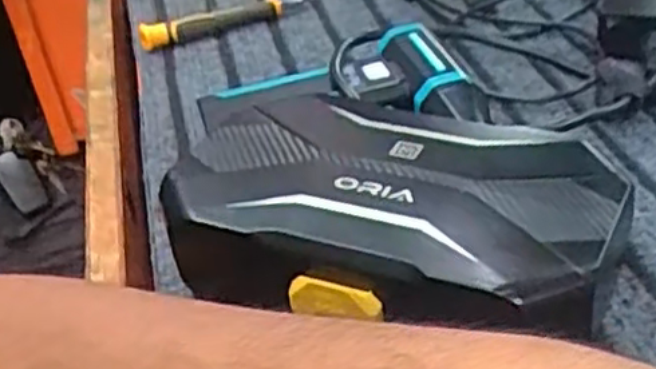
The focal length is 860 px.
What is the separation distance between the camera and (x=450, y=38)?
1.737 feet

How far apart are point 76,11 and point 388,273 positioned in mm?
573

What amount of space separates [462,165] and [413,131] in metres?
0.034

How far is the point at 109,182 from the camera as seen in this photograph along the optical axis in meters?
0.472

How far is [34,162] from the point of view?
3.080ft

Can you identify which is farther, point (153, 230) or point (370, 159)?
point (153, 230)

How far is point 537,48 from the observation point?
0.531 meters

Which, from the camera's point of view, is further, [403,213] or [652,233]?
[652,233]

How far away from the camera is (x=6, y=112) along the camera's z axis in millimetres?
968

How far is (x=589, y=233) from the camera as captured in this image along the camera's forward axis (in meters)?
0.307

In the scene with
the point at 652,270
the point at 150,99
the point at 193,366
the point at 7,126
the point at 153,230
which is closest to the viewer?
the point at 193,366

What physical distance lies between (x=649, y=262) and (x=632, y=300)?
0.086 feet

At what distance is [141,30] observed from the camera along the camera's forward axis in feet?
1.924

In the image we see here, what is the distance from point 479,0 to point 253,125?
26.1cm

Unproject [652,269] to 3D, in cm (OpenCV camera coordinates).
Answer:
(13.8, 3.6, 35.1)

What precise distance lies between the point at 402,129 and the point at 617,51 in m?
0.192

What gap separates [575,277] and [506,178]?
0.202ft

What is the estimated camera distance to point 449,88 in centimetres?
44.1

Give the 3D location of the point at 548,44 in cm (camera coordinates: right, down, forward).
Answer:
(13.9, -8.9, 53.5)

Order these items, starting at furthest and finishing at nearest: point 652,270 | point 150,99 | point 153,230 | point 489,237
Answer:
point 150,99 > point 153,230 > point 652,270 > point 489,237

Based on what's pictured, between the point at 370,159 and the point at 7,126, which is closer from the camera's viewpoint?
the point at 370,159

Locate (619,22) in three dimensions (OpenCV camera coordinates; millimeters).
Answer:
(176, -99, 507)

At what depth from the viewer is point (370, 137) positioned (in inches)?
14.81
